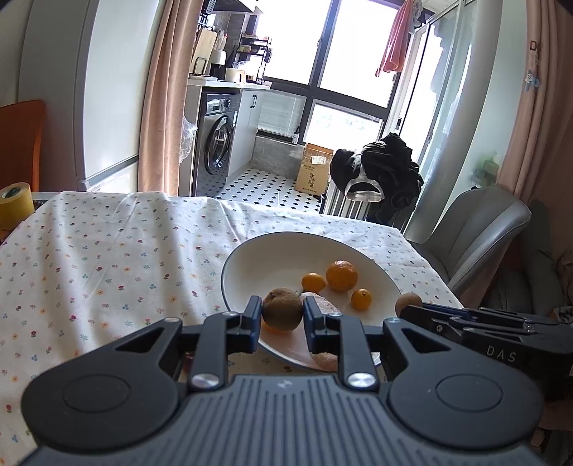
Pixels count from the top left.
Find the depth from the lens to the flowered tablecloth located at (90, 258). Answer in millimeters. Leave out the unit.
268
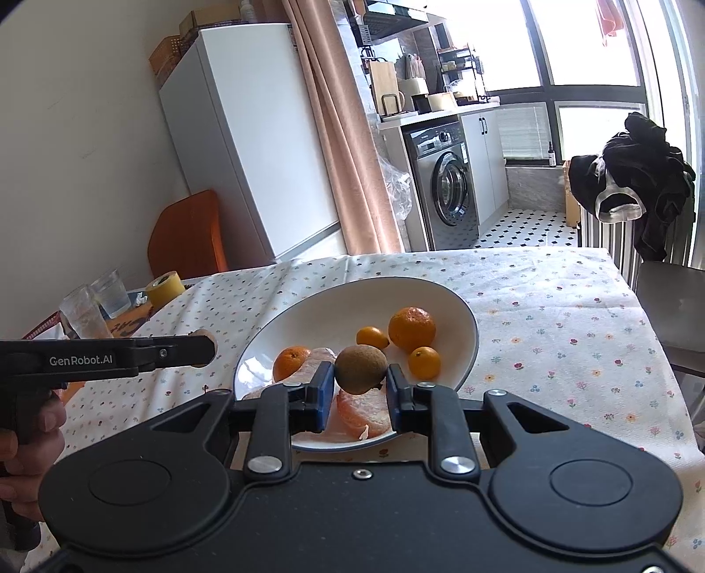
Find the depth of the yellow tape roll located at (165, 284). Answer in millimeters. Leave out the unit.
551
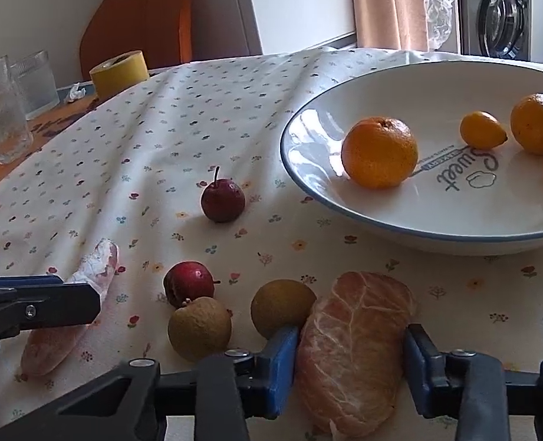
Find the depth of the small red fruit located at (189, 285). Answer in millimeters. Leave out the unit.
198
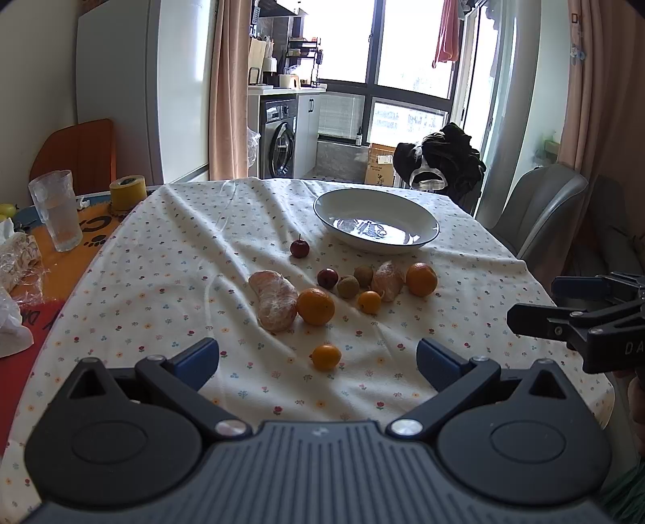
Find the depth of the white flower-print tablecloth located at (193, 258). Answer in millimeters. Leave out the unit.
389
